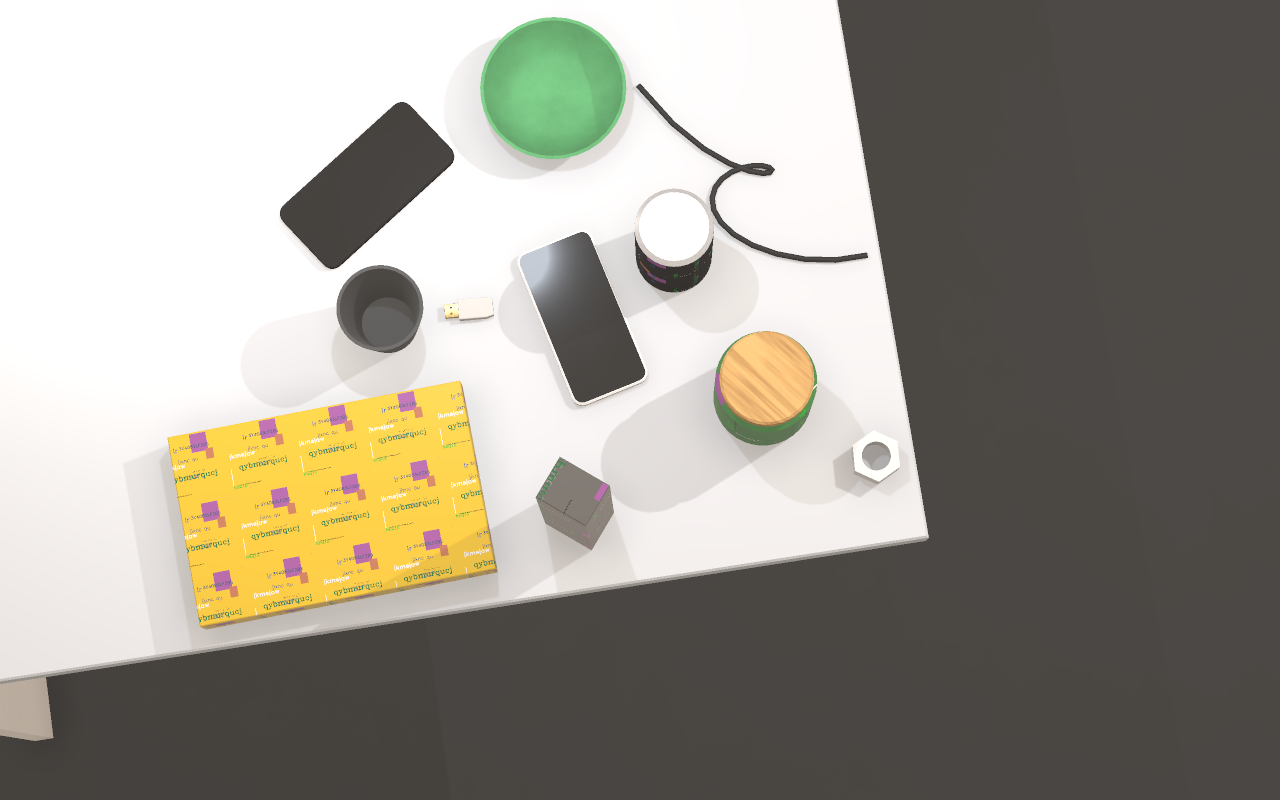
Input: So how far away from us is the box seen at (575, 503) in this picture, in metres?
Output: approx. 2.28 m
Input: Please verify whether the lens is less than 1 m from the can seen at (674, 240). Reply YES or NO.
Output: NO
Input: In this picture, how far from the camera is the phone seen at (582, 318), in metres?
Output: approx. 2.49 m
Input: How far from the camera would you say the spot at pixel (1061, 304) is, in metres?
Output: approx. 3.16 m
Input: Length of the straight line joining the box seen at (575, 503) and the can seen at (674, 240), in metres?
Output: approx. 0.25 m
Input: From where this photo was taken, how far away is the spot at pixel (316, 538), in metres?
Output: approx. 2.43 m
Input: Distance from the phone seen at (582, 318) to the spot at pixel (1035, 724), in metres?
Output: approx. 0.88 m
